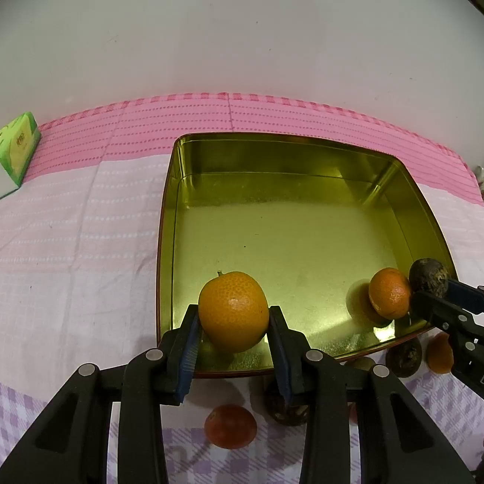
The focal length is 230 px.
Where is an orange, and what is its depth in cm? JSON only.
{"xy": [232, 303], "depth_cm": 10.0}
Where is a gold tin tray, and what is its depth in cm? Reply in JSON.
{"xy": [309, 216], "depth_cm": 20.2}
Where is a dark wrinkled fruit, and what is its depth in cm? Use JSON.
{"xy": [429, 276], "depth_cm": 12.1}
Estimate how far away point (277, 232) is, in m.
0.191
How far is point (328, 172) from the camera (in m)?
0.221
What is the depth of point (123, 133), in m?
0.248
